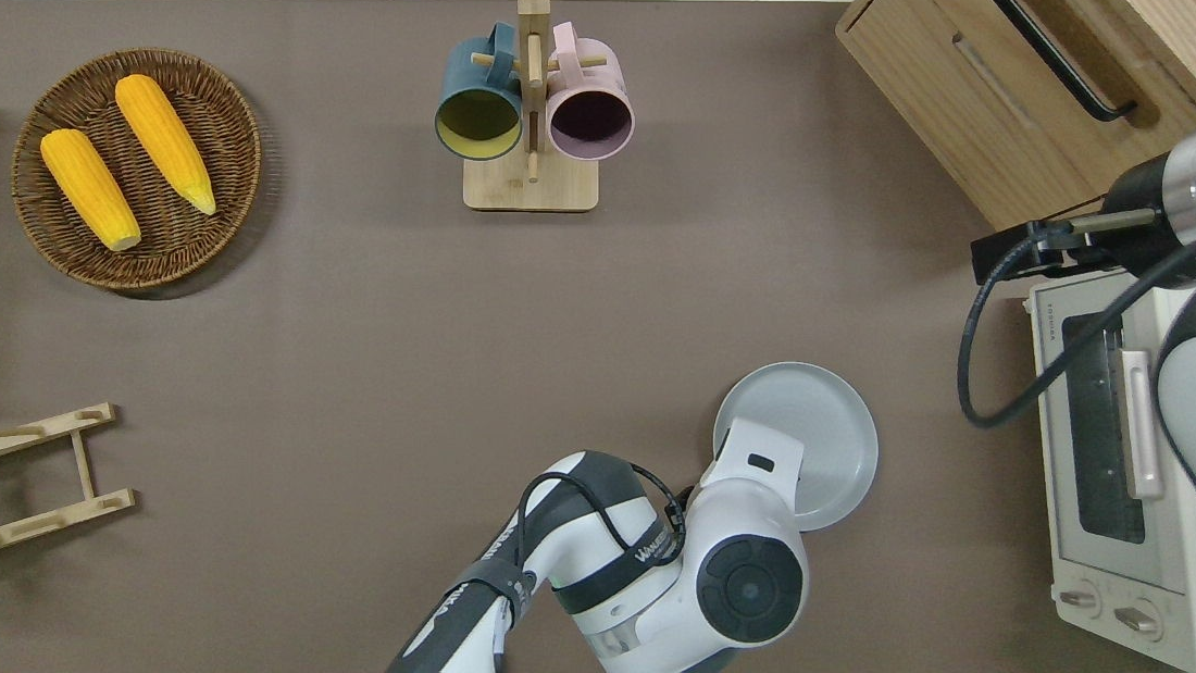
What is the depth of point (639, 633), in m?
0.52
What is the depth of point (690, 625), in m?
0.50
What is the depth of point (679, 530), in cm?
75.4
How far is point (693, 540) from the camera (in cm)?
53.1
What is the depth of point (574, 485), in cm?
54.7
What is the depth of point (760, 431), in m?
0.64
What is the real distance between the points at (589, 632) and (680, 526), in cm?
23.1
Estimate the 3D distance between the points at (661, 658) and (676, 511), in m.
0.24
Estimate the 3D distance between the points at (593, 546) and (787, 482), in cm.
19.1
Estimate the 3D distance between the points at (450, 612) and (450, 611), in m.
0.001
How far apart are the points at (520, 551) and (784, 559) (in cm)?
17.3
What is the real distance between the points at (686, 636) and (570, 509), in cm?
11.3
